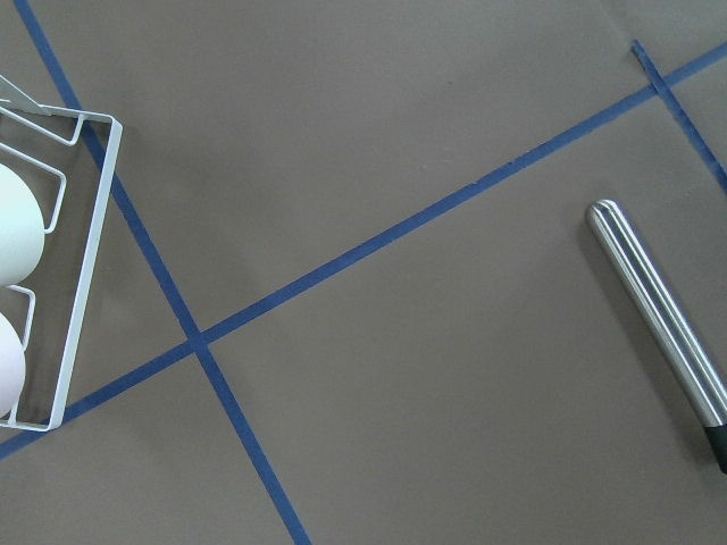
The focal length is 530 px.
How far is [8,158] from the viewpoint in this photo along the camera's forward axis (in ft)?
1.28

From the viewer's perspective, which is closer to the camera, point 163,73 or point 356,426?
point 356,426

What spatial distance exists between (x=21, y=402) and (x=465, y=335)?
1.044ft

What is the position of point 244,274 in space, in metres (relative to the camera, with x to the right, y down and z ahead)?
(-0.087, -0.001, 0.385)

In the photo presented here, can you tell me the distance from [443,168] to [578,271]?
0.12m

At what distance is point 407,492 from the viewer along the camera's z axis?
36.8cm

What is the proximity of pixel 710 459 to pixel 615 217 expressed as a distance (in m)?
0.18

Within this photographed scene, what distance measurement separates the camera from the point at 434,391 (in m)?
0.38

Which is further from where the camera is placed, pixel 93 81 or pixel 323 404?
pixel 93 81

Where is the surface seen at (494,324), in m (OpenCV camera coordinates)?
(0.095, 0.035, 0.383)

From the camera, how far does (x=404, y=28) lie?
410 mm

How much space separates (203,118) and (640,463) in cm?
40.5

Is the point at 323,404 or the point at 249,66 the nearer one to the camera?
the point at 323,404

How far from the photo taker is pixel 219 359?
0.38 meters

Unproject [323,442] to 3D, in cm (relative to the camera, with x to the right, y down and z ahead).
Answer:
(-2.9, 11.7, 37.2)

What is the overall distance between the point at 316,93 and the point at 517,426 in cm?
28.7

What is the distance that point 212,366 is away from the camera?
0.38 metres

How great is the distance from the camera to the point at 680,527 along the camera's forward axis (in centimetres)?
36.7

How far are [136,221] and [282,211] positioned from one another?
0.11m

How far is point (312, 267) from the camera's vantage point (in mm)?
387

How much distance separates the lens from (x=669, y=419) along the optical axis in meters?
0.38
